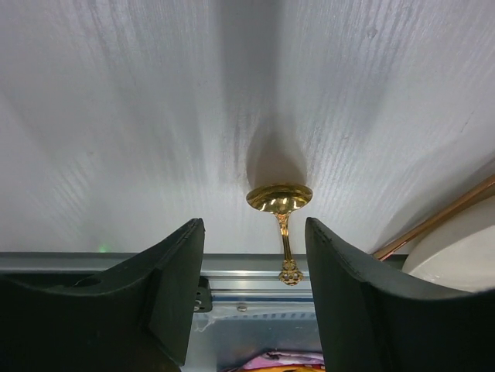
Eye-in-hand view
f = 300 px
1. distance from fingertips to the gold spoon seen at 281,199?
0.022 m
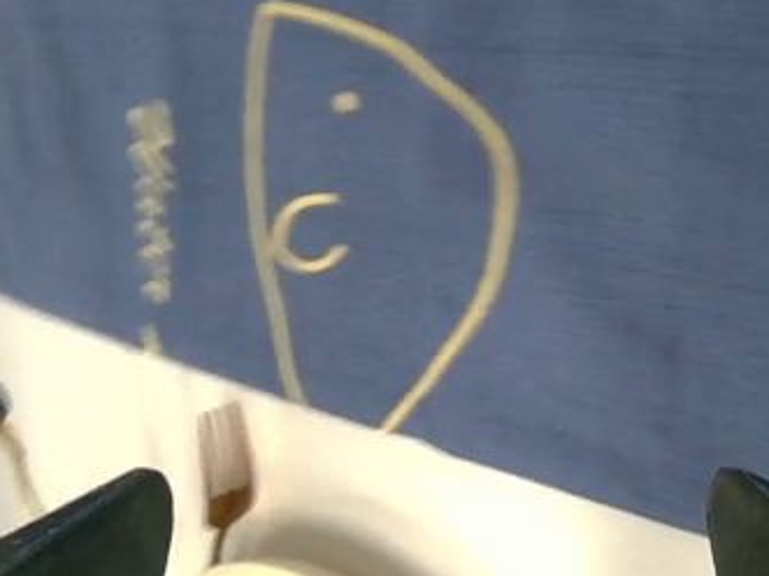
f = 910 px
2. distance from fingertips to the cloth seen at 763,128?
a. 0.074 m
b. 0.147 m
b. 0.147 m
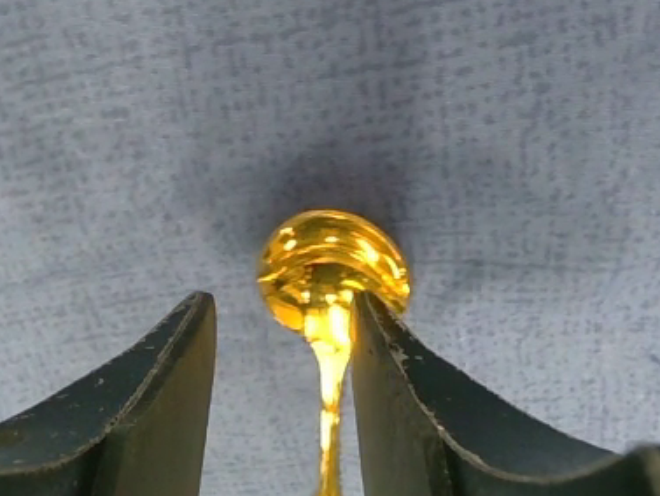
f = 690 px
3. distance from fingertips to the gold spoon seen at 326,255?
0.014 m
